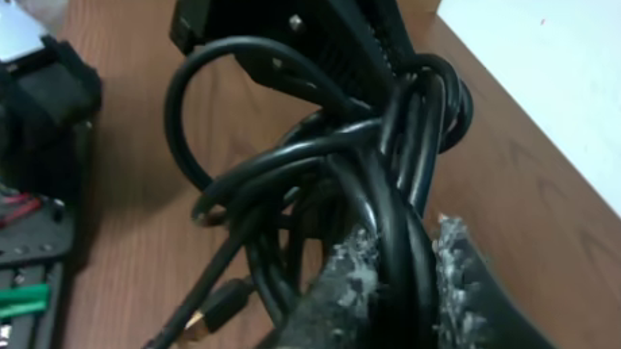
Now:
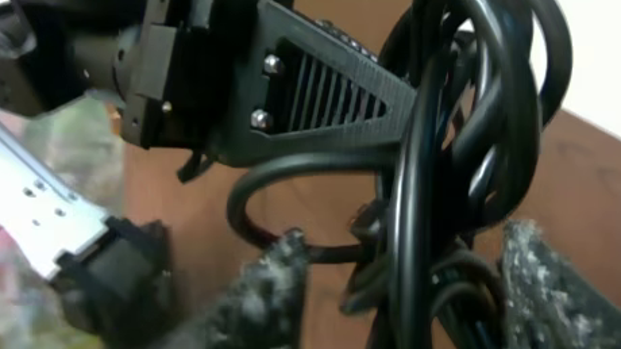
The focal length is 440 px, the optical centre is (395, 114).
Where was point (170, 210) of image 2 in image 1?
[108, 61]
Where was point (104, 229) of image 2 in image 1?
[40, 46]
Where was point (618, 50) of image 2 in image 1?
[600, 79]
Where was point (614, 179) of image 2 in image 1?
[551, 192]
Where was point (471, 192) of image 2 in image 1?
moved
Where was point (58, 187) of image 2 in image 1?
out of view
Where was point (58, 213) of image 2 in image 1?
out of view
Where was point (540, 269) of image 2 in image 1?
on the gripper
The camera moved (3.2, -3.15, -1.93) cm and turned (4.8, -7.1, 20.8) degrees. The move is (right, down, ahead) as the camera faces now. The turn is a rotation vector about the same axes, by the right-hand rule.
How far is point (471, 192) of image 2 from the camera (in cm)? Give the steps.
Same point in image 1: it moved, so can't triangulate
Estimated depth ≈ 11.9 cm
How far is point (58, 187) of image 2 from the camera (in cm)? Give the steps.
Same point in image 1: out of view, so can't triangulate
Estimated depth ≈ 41.6 cm
